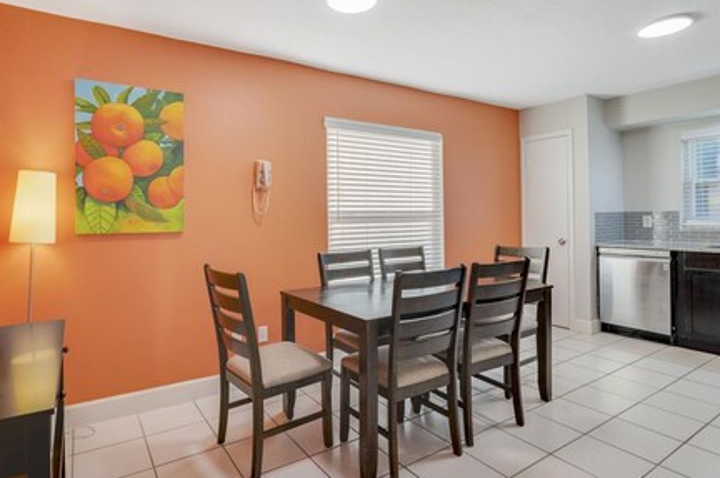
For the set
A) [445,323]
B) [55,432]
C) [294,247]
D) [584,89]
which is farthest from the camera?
[584,89]

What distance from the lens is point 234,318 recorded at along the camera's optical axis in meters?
2.15

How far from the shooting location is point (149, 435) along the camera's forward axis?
251cm

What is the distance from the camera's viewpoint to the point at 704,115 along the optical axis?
4.17m

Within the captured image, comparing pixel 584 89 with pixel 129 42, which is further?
pixel 584 89

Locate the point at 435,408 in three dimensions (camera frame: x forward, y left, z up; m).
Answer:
(2.37, -0.40, -0.89)

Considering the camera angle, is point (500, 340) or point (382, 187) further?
point (382, 187)

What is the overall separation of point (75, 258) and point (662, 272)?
182 inches

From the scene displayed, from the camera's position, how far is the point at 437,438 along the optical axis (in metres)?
2.47

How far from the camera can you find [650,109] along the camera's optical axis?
169 inches

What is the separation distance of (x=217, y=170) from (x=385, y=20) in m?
1.48

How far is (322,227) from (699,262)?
127 inches

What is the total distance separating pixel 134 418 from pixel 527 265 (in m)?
2.50

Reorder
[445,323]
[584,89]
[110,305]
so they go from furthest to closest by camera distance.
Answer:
1. [584,89]
2. [110,305]
3. [445,323]

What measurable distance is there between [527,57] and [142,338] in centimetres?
337

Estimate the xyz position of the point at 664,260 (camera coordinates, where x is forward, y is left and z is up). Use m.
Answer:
(4.02, -2.73, -0.19)

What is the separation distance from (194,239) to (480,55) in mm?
2468

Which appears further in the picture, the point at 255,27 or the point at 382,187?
the point at 382,187

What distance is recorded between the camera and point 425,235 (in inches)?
168

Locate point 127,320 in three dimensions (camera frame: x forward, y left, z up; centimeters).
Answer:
(272, 144, -50)

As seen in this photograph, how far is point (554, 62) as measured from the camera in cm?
344

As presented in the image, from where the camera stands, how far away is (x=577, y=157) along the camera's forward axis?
4498 mm

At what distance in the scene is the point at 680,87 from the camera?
406 cm
